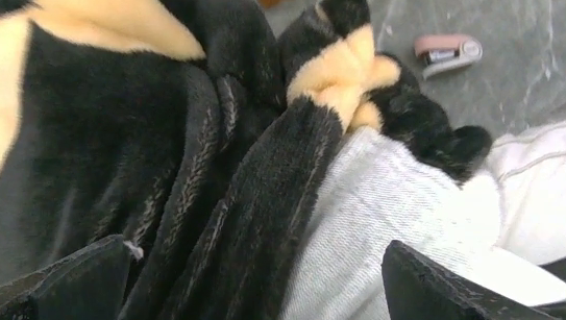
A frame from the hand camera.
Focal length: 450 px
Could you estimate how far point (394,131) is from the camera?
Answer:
It's roughly 191 millimetres from the lens.
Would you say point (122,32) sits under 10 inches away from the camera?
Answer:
yep
